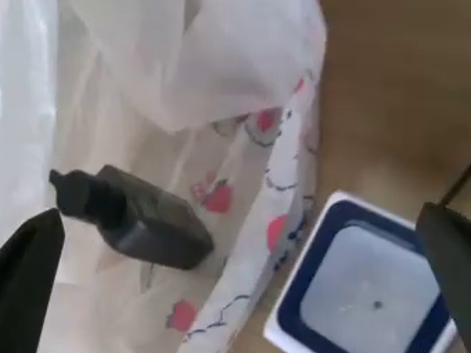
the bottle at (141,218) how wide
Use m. 0.056 meters
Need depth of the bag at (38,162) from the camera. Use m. 0.280 meters
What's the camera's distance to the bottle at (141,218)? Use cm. 31.2 centimeters
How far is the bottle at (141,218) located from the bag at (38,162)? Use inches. 3.0 inches
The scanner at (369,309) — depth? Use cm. 25.6 centimeters
